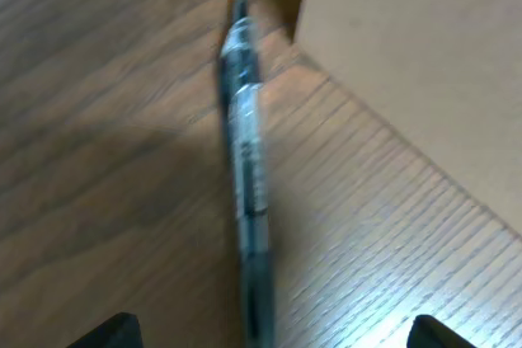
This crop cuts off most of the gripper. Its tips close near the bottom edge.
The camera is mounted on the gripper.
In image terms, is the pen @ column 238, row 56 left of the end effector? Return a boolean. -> True
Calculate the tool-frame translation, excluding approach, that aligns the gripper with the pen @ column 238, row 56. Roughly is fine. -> Left 1 cm / up 5 cm
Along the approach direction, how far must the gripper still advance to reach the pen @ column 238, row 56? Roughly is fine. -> 7 cm
